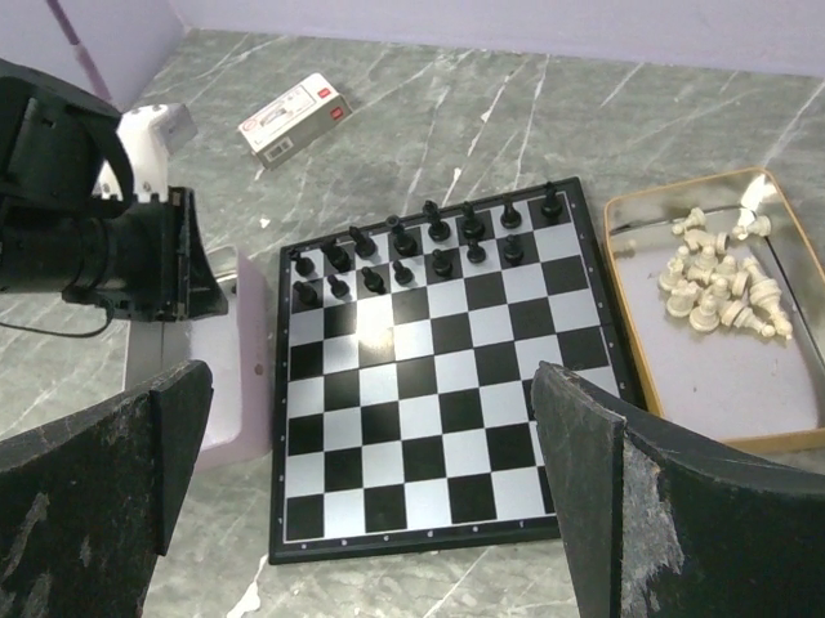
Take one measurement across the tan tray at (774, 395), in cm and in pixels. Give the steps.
True size ≈ 19.6 cm
Edge pixels: (700, 178), (778, 451)
Apparent size = √((778 - 700)² + (451 - 178)²) = 284 px
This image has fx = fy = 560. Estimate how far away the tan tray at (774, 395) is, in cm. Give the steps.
Depth = focal length · true size / apparent size = 560 · 19.6 / 284 = 38.6 cm
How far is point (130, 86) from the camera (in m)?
0.786
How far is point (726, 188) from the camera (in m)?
0.414
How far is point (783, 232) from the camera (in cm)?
39.9
